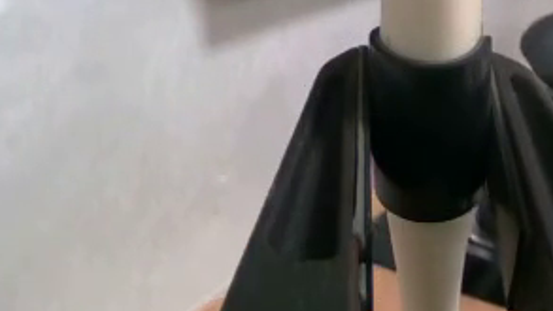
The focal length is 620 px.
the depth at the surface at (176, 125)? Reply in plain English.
It's roughly 27.3 inches from the lens.
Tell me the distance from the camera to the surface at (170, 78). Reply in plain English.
Roughly 26.6 inches from the viewpoint.
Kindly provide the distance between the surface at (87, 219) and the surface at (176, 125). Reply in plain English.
Best guess: 5.2 inches.
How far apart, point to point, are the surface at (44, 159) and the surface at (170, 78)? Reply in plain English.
It comes to 5.9 inches.
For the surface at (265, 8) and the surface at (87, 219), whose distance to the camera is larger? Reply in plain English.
The surface at (265, 8) sits farther back.
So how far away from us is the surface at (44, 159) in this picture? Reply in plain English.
About 23.6 inches.
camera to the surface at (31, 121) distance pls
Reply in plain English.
22.9 inches, roughly.
